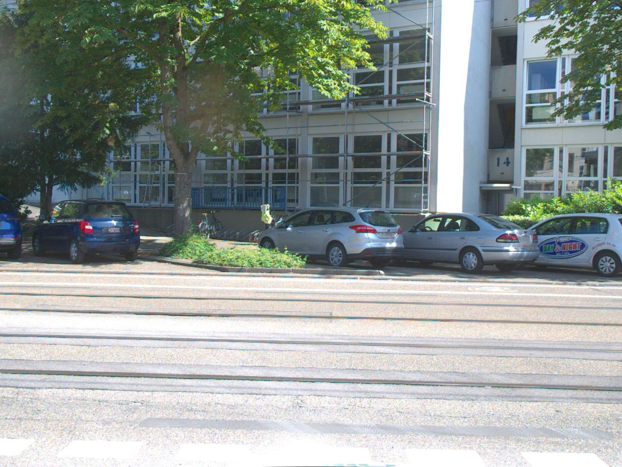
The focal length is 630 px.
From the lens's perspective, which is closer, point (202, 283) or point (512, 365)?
point (512, 365)

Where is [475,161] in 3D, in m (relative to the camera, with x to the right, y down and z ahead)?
(7.38, -3.06, 28.11)

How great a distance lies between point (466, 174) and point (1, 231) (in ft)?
60.3

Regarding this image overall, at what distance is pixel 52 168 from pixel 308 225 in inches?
383

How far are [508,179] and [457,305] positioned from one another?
70.2 feet

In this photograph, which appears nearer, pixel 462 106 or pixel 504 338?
pixel 504 338

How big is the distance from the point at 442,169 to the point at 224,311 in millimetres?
16333

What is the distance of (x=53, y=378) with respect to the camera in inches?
209

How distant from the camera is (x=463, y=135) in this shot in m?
26.1

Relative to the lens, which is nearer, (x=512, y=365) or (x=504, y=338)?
(x=512, y=365)

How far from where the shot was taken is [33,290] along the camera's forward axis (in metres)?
10.8

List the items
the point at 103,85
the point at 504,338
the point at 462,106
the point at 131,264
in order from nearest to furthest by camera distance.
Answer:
the point at 504,338, the point at 131,264, the point at 103,85, the point at 462,106

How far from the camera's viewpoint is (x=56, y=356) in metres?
6.08

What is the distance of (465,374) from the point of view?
557 centimetres

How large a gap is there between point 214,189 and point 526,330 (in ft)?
64.2

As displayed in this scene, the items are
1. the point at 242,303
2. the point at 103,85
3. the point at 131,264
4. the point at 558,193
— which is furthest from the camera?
the point at 558,193

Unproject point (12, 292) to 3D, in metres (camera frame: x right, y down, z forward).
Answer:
(-4.96, 0.93, 10.43)

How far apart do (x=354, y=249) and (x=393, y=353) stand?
8517mm

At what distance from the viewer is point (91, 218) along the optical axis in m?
15.2

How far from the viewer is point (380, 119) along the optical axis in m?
24.1

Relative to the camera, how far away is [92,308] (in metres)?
8.95

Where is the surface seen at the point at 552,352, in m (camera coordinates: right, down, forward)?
(2.56, 1.20, 6.65)

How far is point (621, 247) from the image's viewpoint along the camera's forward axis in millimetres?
14719
